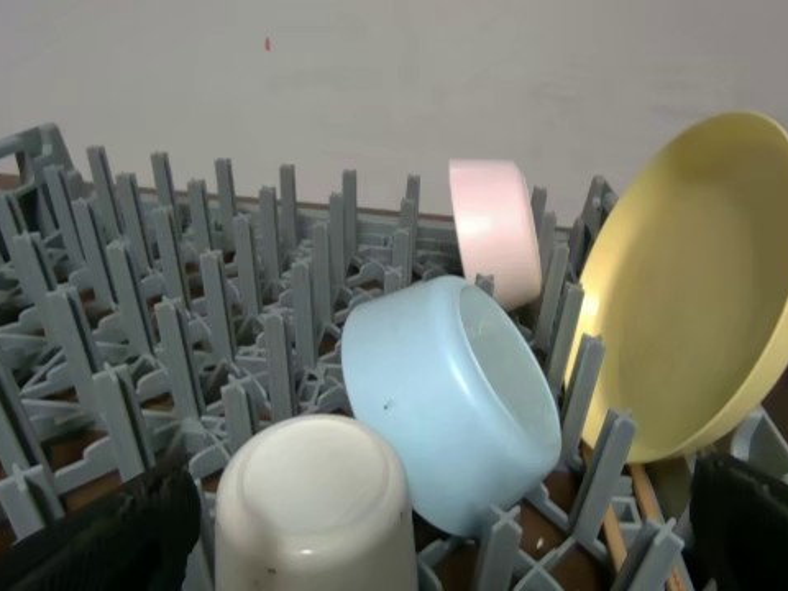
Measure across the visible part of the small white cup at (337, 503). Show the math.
True span ≈ 5.6 cm
Edge pixels: (217, 503), (409, 503)
Span in the image = 409 - 217 = 192 px
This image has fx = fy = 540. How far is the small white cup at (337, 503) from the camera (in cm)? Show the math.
Distance = focal length · true span / span in the image = 540 · 5.6 / 192 = 15.8 cm
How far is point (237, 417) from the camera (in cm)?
22.0
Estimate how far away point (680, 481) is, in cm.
26.0
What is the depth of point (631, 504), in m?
0.273
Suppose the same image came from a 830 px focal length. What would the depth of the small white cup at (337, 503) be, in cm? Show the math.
Distance = focal length · true span / span in the image = 830 · 5.6 / 192 = 24.2 cm
